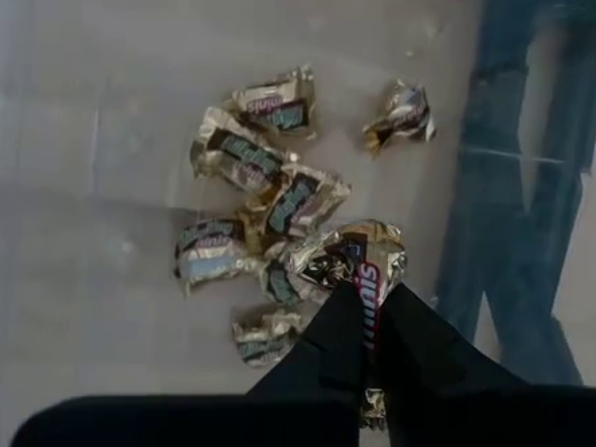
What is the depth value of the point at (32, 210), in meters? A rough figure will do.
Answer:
0.23
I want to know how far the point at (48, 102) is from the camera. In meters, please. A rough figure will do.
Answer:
0.22
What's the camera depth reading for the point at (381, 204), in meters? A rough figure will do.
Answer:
0.25
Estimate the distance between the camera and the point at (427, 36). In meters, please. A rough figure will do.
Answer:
0.24
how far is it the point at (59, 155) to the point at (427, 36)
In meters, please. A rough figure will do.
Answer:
0.20
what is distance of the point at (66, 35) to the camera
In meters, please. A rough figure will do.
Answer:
0.22
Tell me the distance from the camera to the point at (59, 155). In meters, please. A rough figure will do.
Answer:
0.23
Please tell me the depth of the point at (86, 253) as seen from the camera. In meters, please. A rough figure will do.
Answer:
0.24
